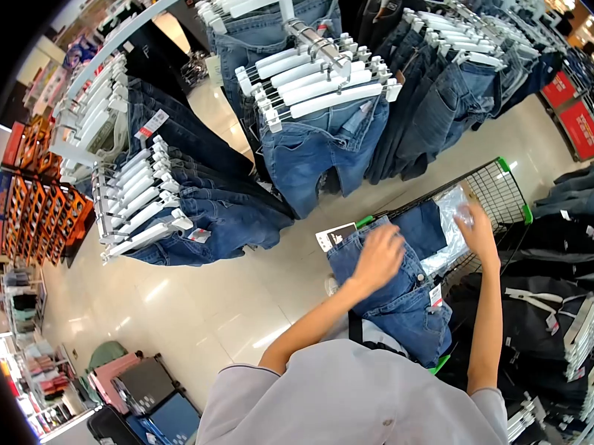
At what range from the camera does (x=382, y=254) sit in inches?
17.17

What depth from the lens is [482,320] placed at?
0.314 meters

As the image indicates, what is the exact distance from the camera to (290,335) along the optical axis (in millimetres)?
416

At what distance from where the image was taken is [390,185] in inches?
61.62

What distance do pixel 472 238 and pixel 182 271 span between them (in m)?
2.031

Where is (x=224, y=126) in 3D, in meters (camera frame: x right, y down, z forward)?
(-0.638, -0.818, 1.756)

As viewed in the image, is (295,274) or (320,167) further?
(295,274)

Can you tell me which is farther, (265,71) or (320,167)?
(320,167)

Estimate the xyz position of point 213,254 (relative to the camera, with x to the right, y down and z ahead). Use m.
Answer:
(-0.301, 0.109, 0.767)

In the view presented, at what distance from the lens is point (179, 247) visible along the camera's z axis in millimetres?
660

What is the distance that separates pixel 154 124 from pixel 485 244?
79.2 cm

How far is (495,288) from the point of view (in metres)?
0.312

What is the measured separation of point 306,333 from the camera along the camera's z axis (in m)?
0.411

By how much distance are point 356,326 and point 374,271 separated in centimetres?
14.9

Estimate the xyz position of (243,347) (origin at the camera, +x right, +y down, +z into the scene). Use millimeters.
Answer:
(-431, 939, 1508)

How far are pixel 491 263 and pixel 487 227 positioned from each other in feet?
0.253

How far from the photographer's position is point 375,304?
1.724 feet

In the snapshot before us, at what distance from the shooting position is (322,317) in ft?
1.403

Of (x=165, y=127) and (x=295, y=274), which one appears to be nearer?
(x=165, y=127)

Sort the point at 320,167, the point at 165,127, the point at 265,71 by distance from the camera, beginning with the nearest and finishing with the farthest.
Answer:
the point at 265,71, the point at 165,127, the point at 320,167

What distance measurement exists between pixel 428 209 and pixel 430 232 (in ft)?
0.360

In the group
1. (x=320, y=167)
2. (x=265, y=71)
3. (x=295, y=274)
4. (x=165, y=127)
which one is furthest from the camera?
(x=295, y=274)

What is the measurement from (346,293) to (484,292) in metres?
0.300
